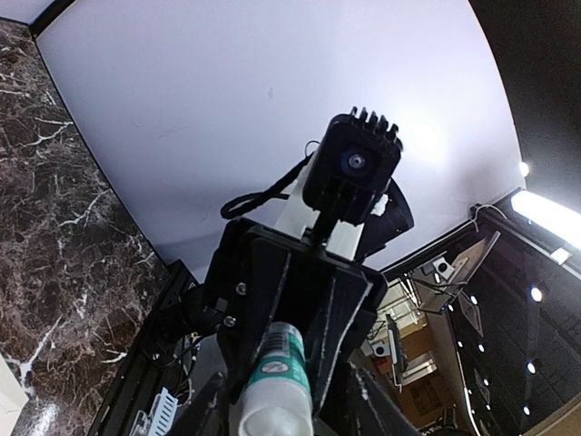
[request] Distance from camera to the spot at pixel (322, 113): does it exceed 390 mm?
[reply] Yes
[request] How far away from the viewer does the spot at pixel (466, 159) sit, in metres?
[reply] 0.665
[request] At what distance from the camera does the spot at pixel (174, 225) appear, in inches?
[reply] 27.8
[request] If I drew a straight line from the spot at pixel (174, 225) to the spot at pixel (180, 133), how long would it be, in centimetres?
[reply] 21.6
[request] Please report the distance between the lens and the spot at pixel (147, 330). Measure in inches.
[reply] 19.3
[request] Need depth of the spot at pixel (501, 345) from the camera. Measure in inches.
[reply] 141.6
